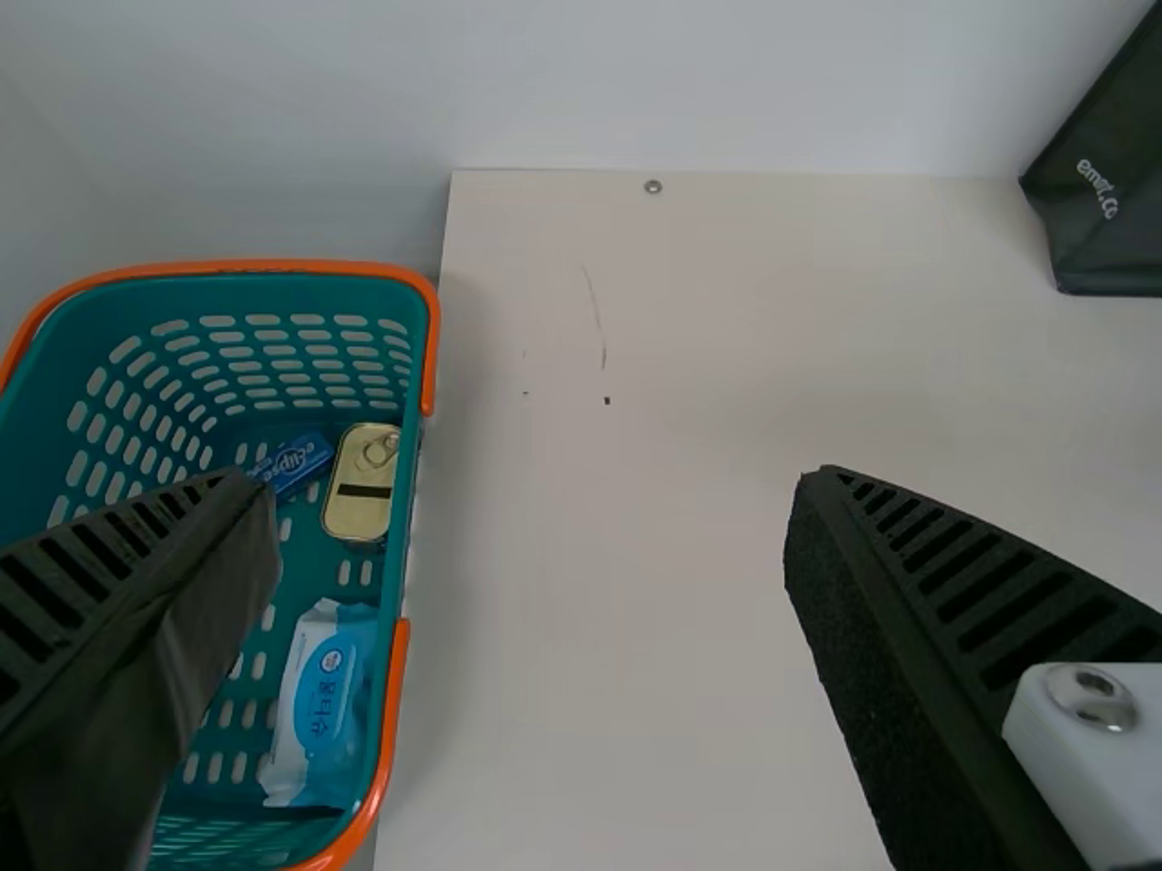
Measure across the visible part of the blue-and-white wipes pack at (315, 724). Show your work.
True span ≈ 14.5 cm
Edge pixels: (307, 804), (328, 599)
Apparent span = √((328 - 307)² + (804 - 599)²) = 206 px
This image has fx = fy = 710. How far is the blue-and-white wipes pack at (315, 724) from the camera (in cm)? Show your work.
Depth = focal length · true span / apparent span = 710 · 14.5 / 206 = 50.0 cm
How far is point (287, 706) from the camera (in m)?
0.493
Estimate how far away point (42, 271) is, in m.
0.583
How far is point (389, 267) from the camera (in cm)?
49.7
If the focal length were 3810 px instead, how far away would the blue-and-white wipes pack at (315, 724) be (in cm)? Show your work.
Depth = focal length · true span / apparent span = 3810 · 14.5 / 206 = 268.2 cm
